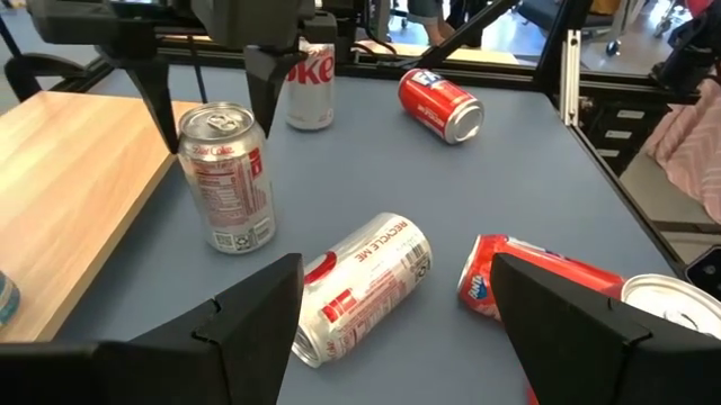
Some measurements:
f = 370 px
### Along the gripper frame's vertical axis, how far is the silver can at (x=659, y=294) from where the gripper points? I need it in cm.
down 4.6

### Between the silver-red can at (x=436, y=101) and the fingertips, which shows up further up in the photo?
the silver-red can at (x=436, y=101)

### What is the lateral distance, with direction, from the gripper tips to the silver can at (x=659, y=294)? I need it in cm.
right 13.5

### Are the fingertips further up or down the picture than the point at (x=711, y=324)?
up

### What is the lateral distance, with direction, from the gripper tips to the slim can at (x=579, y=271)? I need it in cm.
right 14.3

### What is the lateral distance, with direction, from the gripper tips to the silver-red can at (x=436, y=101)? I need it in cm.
right 8.2

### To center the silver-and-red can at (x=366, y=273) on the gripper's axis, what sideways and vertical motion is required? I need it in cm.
left 0.9, down 7.3

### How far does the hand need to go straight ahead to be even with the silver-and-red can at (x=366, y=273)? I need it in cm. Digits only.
12.2

